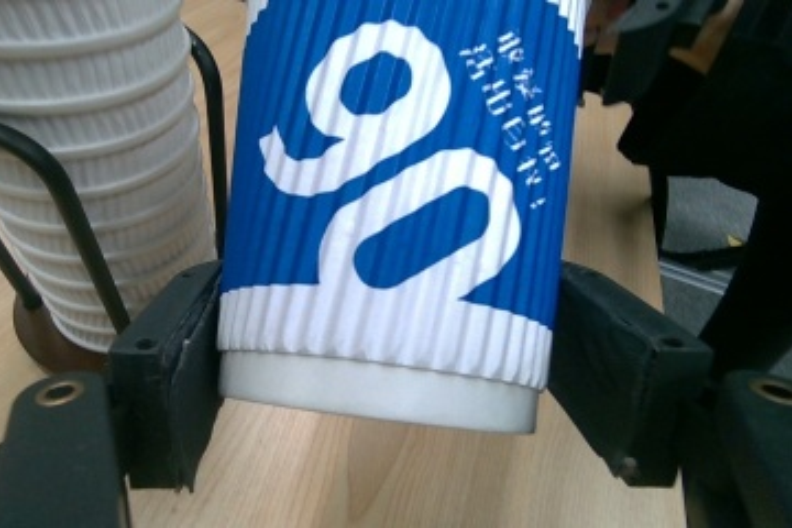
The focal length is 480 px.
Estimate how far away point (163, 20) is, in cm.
13.6
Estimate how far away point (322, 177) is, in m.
0.06
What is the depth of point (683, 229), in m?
1.34
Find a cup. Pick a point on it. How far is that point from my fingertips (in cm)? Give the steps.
Where the fingertips would meet: at (375, 296), depth ≈ 11.4 cm
Cup: at (410, 95), depth ≈ 6.0 cm
Ahead = object depth − fingertip depth = 6.0 − 11.4 = -5.4 cm
Right of the fingertips ≈ 0.0 cm
Down from the fingertips ≈ -2.9 cm
Distance = √(ahead² + right² + down²) = √((-5.4)² + 0.0² + (-2.9)²) = 6.1 cm
